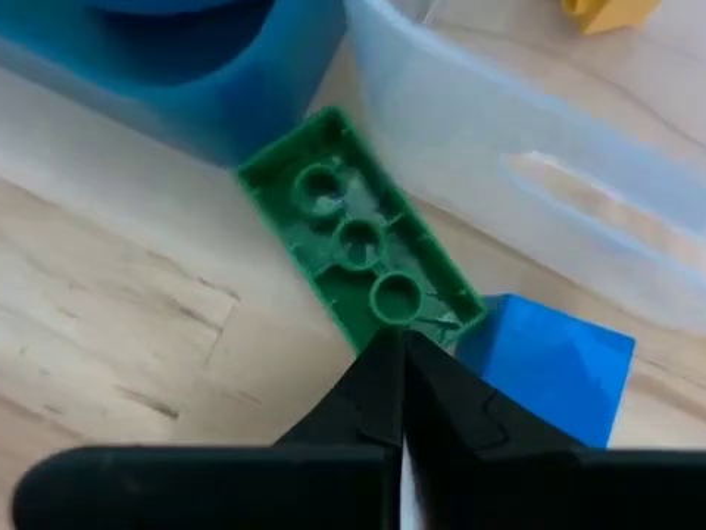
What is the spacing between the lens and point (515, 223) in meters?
0.14

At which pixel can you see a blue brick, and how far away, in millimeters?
(549, 367), 103 millimeters

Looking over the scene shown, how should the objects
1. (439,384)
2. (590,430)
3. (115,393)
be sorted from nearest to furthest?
(439,384) < (590,430) < (115,393)

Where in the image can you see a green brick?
(355, 246)

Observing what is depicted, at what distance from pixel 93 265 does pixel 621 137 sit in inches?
6.28

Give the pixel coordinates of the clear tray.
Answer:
[592,162]

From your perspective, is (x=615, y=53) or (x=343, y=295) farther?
(x=615, y=53)

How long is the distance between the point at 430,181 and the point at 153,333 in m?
0.09

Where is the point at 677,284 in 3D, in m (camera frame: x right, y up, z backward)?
(0.095, -0.006, -0.139)

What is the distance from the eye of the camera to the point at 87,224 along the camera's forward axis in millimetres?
138

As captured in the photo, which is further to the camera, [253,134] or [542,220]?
[542,220]

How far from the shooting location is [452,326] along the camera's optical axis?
11.8 cm

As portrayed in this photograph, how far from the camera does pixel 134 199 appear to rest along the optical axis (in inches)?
5.47

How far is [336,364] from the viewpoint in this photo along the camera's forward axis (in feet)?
0.44

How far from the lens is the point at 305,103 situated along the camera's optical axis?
0.439 ft

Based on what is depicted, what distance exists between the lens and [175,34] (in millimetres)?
143

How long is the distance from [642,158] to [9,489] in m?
0.20

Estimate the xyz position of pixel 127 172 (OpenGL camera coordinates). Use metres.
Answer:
(-0.066, 0.027, -0.140)

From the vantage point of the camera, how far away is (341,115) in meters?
0.12

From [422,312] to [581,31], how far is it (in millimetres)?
99
